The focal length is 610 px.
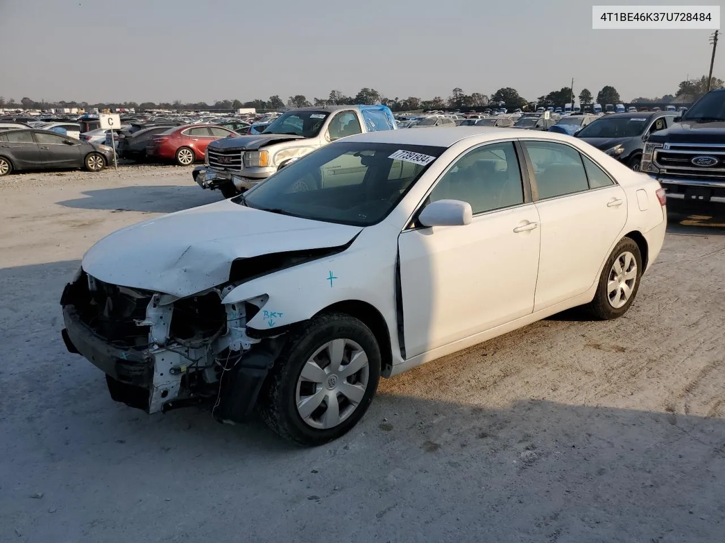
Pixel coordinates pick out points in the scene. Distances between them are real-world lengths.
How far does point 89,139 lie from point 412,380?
23.6 meters

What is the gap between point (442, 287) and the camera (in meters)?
3.76

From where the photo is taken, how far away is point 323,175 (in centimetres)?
446

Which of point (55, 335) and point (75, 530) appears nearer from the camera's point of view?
point (75, 530)

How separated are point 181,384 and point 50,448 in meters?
0.98

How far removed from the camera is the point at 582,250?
4695 mm

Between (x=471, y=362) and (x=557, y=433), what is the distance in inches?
42.7

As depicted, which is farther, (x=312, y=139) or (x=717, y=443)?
(x=312, y=139)

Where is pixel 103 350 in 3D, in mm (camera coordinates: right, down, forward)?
(-1387, 423, 3248)

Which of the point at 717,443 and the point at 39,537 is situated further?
the point at 717,443

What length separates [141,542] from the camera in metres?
2.69

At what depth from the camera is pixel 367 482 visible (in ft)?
10.2

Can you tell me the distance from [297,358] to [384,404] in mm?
986

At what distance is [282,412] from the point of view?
316 centimetres

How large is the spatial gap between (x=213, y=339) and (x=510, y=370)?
2.26 meters

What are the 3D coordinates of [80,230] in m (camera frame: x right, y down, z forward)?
(-4.36, -0.63, 9.38)

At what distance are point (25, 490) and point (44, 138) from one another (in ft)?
57.0

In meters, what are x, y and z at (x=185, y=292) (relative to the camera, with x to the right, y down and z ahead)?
(-0.90, 0.11, 3.08)

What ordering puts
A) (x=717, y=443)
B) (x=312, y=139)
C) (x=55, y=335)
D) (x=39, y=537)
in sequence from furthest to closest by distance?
(x=312, y=139) → (x=55, y=335) → (x=717, y=443) → (x=39, y=537)

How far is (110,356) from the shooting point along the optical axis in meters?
3.19

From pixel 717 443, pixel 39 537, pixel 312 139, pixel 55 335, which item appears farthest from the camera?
pixel 312 139

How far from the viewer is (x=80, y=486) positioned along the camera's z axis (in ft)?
10.2

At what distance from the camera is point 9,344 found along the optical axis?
480 centimetres
